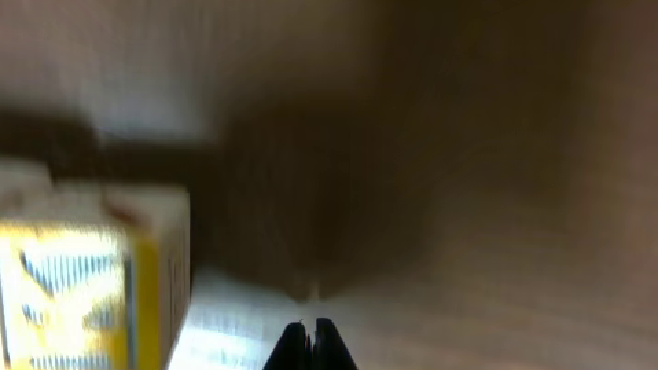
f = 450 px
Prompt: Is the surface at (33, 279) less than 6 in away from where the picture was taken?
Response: yes

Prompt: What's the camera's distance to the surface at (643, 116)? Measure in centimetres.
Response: about 10.9 cm

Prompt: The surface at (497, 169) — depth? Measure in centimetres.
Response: about 10.7 cm

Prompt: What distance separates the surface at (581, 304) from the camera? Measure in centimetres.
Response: about 11.8 cm

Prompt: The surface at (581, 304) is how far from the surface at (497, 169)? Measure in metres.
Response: about 0.044 m

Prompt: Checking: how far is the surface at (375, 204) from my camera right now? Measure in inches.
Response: about 4.1 in

